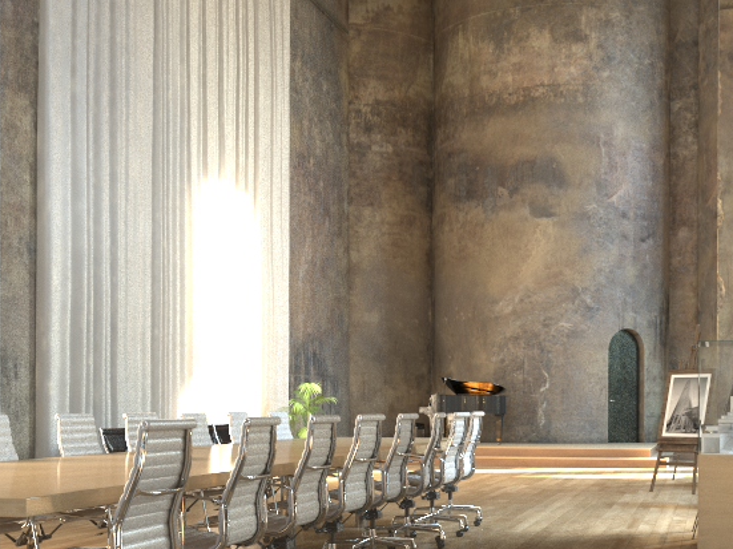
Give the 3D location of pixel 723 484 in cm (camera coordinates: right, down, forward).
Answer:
(256, 150, 822)

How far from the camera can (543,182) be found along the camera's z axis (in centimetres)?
2338

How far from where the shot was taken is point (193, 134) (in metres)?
17.1

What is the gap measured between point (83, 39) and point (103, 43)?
0.46m

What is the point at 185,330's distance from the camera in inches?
647

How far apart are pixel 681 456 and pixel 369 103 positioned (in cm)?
973

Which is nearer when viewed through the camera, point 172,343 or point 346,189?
point 172,343

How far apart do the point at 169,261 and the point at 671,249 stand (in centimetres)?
1227

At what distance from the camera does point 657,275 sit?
23897mm

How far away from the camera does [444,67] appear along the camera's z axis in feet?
82.8

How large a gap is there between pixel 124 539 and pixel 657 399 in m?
20.5

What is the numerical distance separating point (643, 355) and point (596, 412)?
5.33 ft

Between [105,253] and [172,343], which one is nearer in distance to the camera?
[105,253]

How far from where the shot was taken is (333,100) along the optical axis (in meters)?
24.0

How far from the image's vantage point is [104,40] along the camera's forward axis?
48.2ft

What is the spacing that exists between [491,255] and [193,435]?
15.2m

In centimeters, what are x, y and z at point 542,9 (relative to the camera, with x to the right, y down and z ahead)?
(346, -515, 2376)

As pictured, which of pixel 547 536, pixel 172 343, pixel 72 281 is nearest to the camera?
pixel 547 536

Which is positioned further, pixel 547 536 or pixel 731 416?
pixel 731 416

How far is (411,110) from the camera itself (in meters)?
25.6

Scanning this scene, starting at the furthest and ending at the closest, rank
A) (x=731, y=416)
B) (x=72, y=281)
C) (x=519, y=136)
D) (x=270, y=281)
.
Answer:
(x=731, y=416) → (x=519, y=136) → (x=270, y=281) → (x=72, y=281)

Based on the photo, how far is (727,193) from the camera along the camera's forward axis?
52.8 ft

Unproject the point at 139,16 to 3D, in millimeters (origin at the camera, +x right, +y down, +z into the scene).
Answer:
(-2923, -3281, 15661)
